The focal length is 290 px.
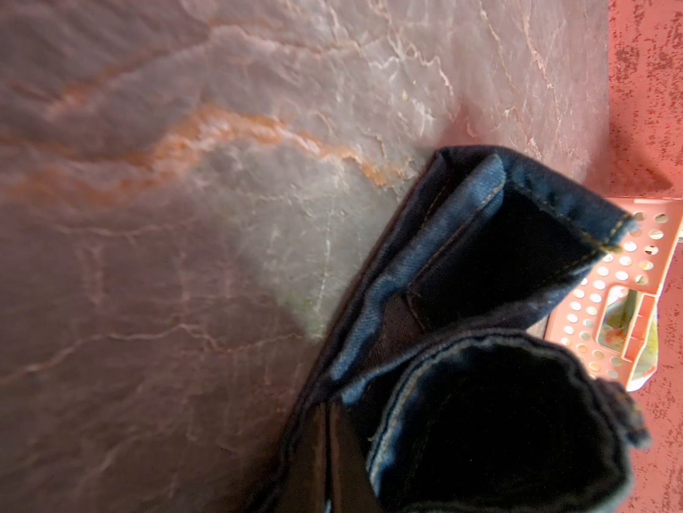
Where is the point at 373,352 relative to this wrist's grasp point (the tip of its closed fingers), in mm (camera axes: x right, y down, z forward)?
(16, -18, 7)

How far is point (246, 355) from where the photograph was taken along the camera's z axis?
7.7 cm

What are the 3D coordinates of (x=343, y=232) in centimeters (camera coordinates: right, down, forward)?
(0.1, -0.7, 9.4)

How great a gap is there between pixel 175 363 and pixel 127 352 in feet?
0.034

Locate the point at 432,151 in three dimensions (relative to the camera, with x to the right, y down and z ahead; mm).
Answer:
(37, -40, 119)

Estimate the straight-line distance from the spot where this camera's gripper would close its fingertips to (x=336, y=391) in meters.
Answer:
0.008

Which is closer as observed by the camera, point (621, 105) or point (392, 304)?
point (392, 304)

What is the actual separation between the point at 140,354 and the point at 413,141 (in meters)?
0.105

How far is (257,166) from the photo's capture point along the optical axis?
68 mm

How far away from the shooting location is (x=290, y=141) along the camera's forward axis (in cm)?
7.3

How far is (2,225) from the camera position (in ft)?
0.136

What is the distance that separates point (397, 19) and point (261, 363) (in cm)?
10.6

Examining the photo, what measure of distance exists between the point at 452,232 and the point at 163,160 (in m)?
0.094

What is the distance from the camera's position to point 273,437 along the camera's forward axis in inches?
3.56

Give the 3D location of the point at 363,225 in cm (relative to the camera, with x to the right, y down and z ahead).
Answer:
(0.7, -1.0, 10.0)

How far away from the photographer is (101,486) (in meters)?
0.059

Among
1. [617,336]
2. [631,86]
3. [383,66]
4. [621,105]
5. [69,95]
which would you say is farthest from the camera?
[621,105]

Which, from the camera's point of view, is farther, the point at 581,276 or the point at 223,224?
the point at 581,276

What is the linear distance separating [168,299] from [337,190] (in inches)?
2.08

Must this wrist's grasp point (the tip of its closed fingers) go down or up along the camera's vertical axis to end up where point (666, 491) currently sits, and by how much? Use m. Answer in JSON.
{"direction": "down", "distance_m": 0.348}

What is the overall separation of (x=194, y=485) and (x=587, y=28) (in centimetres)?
35.9

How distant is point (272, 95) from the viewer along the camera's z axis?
67 mm

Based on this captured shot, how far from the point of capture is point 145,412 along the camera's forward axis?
6.2 centimetres

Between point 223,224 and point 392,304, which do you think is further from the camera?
point 392,304

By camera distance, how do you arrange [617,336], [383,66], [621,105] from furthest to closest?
[621,105] > [617,336] > [383,66]

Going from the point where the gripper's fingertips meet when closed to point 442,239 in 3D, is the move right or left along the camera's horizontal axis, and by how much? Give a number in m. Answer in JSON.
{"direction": "right", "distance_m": 0.041}

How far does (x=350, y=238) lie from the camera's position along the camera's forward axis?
96mm
